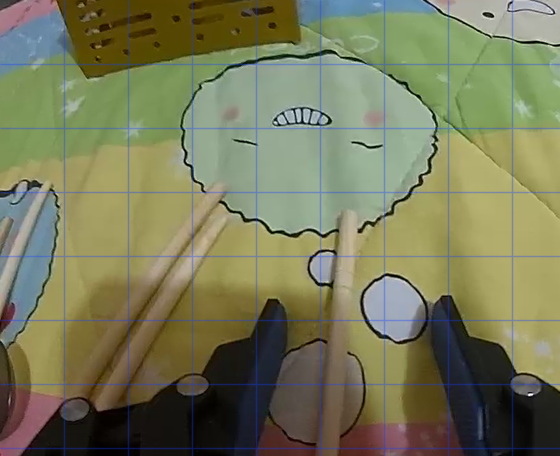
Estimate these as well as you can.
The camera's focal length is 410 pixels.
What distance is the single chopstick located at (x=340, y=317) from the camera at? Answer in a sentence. From the lens, the single chopstick located at (x=340, y=317) is about 0.123 m away.
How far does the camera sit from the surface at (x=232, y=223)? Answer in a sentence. From the lens, the surface at (x=232, y=223) is about 0.151 m away.
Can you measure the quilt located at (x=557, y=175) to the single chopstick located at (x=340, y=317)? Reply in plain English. Straight-line distance, the quilt located at (x=557, y=175) to the single chopstick located at (x=340, y=317): 0.101 m.
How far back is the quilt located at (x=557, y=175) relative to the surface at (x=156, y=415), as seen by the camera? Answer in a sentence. The additional distance from the camera to the quilt located at (x=557, y=175), beyond the surface at (x=156, y=415), is 0.060 m.
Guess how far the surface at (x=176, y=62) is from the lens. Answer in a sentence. The surface at (x=176, y=62) has a depth from the camera of 0.230 m.
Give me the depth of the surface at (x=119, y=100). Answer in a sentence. The camera is separated from the surface at (x=119, y=100) by 0.214 m.
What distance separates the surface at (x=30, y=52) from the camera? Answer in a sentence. From the lens, the surface at (x=30, y=52) is about 0.292 m away.
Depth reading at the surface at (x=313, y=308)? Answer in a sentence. The camera is separated from the surface at (x=313, y=308) by 0.127 m.
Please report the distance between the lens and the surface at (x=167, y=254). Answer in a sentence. Relative to the camera, the surface at (x=167, y=254) sits at a depth of 0.147 m.
